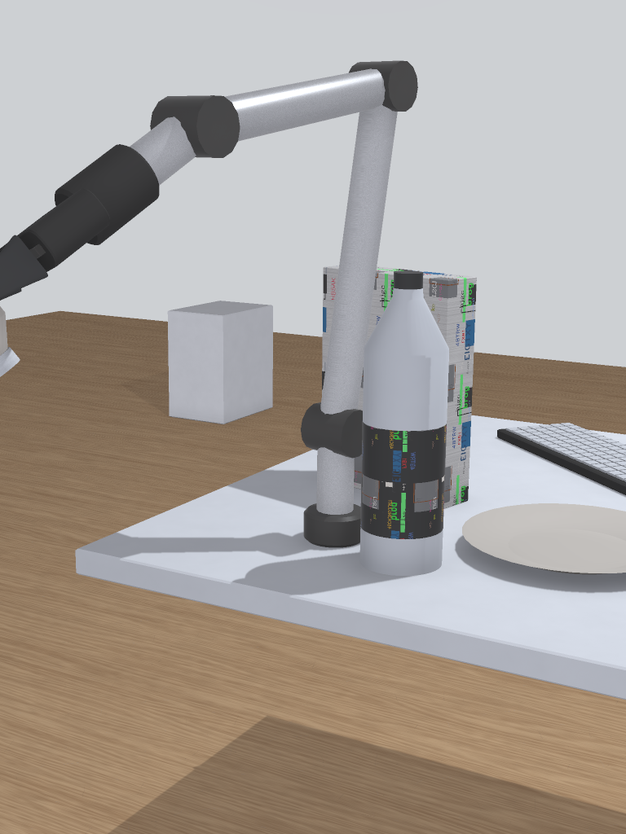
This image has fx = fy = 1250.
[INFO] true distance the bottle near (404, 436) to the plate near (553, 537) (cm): 26
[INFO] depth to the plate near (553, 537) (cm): 141
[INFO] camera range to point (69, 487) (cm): 392
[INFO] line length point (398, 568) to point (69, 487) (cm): 276
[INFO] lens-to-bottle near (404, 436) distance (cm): 126
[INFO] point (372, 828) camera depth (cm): 201
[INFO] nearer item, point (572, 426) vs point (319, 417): point (319, 417)
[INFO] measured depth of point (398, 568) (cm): 129
